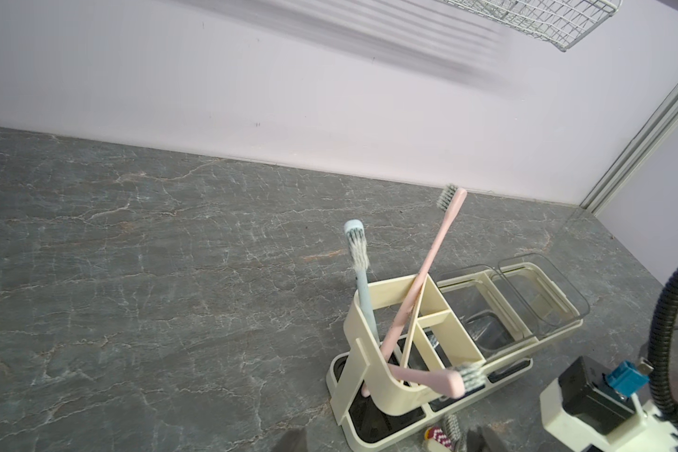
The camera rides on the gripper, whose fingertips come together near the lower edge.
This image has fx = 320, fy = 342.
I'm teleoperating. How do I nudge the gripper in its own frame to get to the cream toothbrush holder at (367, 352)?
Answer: left by 1.0 centimetres, down by 5.3 centimetres, forward by 10.2 centimetres
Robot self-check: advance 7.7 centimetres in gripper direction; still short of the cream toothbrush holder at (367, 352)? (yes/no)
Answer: yes
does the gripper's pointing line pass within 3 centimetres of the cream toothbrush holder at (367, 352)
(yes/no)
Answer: no
